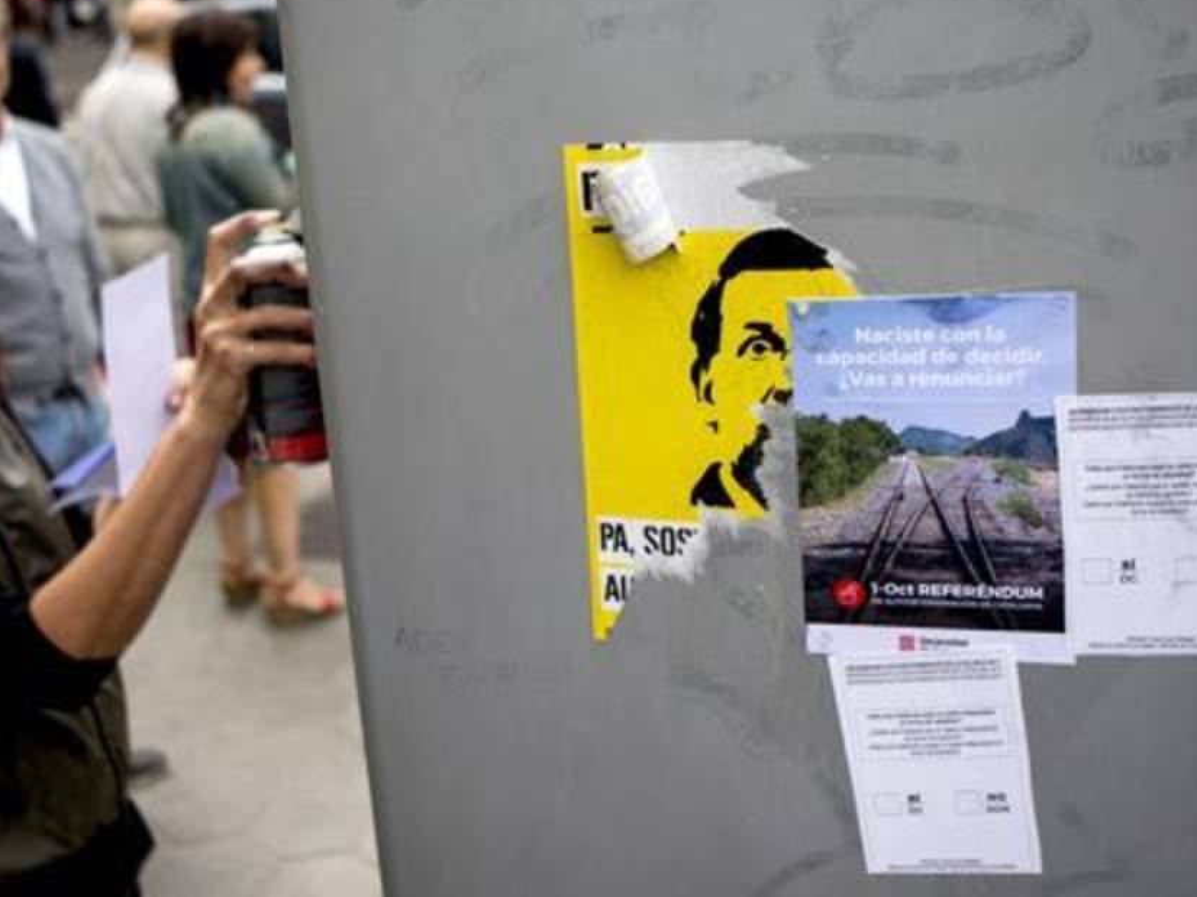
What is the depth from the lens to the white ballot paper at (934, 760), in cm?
94.7
